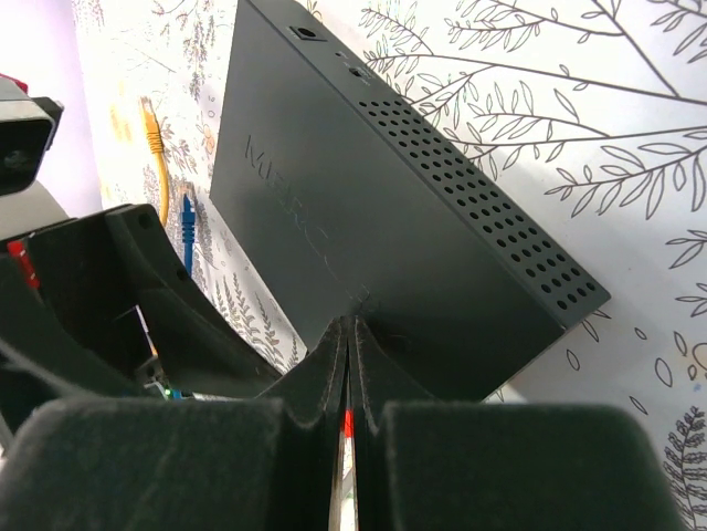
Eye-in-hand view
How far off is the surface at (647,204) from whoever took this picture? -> 0.098 metres.
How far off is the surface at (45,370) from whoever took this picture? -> 0.150 metres.
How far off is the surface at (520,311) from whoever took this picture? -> 0.102 metres.
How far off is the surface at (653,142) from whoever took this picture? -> 0.094 metres.
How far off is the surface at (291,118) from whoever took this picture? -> 0.150 metres.
